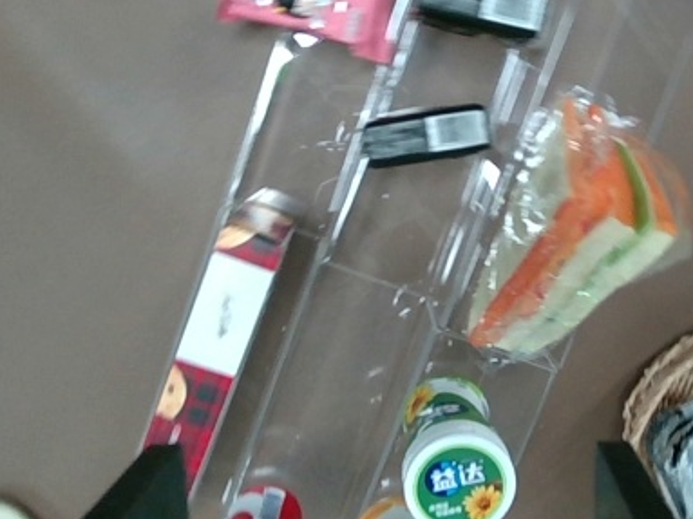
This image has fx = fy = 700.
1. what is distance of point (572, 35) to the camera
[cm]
Approximately 50.7 centimetres.
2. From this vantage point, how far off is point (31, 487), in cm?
Roughly 61.7 centimetres from the viewpoint.
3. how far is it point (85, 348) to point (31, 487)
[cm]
Around 12.9 centimetres.
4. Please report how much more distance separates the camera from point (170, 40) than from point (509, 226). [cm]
It's 16.1 centimetres deeper.
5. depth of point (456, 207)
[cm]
Around 54.2 centimetres.
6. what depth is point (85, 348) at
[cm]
Roughly 58.8 centimetres.
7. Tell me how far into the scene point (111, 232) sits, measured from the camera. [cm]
That's 56.6 centimetres.
